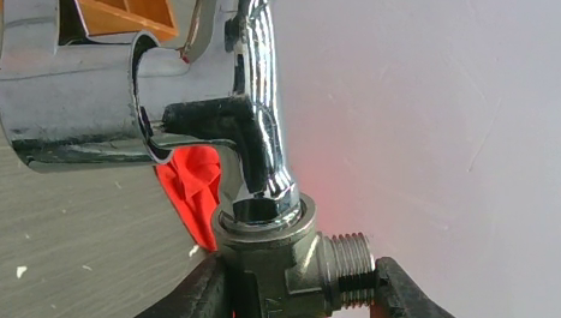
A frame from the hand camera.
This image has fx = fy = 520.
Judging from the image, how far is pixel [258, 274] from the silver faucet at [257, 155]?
~30 millimeters
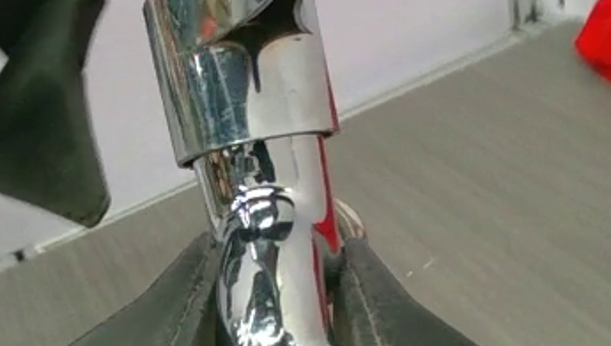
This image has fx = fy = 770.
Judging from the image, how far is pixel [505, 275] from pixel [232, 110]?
~446 millimeters
